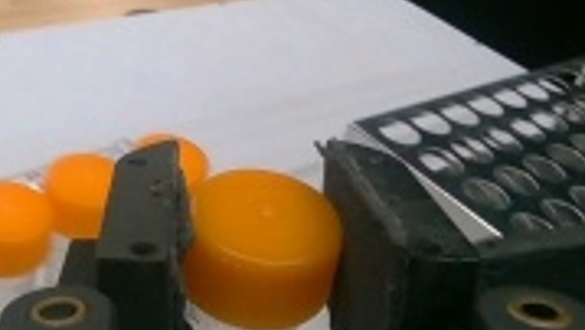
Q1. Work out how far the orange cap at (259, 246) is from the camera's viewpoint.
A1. I'd estimate 3.8 inches.

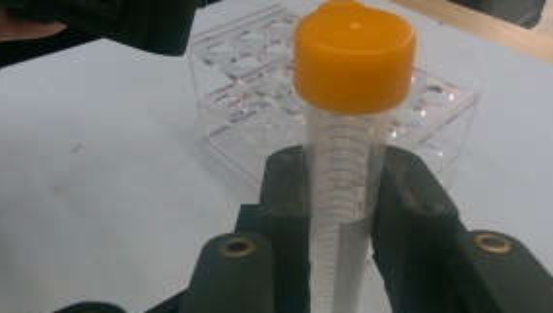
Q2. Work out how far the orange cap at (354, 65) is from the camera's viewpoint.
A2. I'd estimate 2.4 inches.

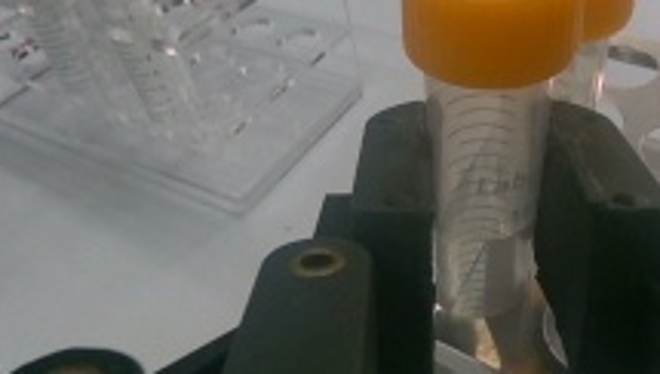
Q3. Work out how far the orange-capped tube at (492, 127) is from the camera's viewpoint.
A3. I'd estimate 2.8 inches.

